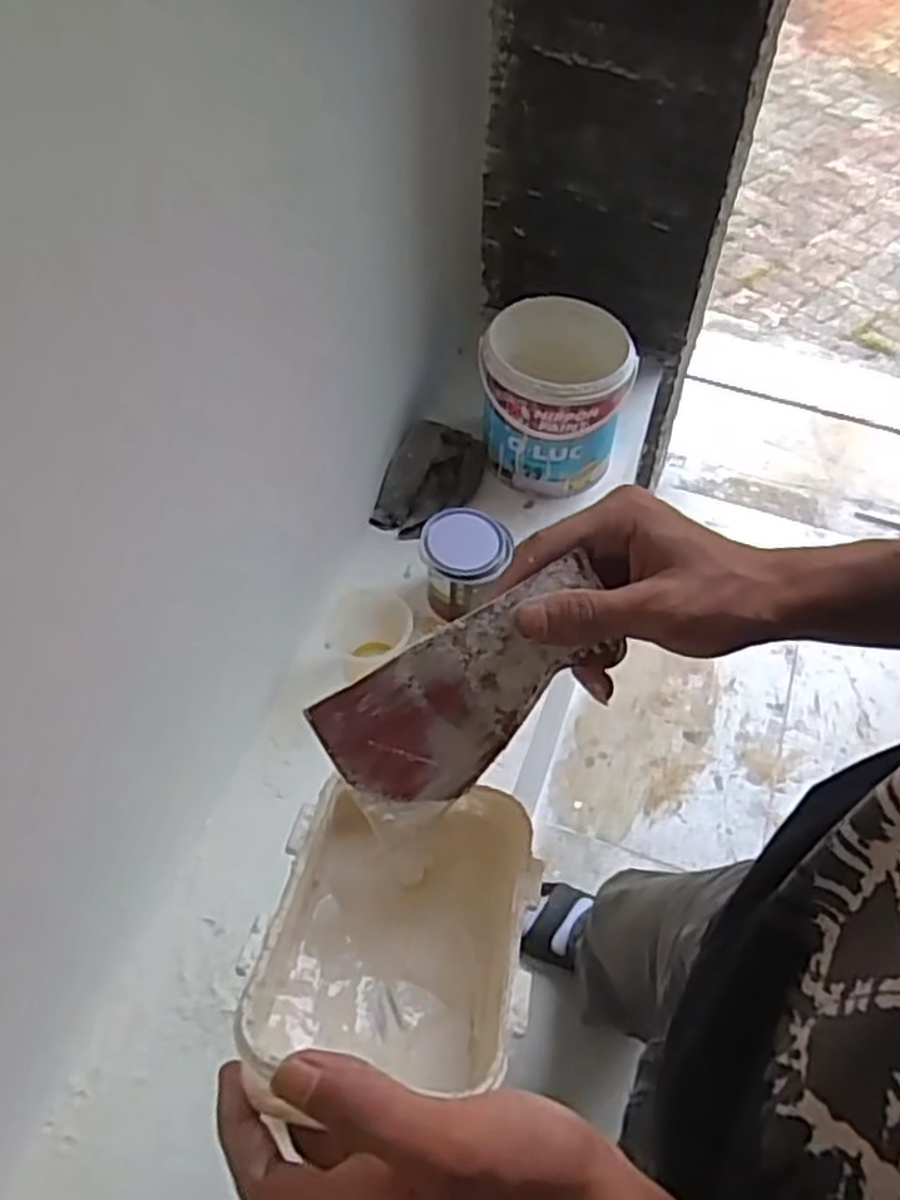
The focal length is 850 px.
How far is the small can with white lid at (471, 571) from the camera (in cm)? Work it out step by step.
Edge pixels: (452, 508), (452, 622)
Actual size ≈ 12.9 cm
Apparent size = 622 − 508 = 114 px
Depth = focal length × actual size ÷ apparent size = 850 × 12.9 ÷ 114 = 96.2 cm
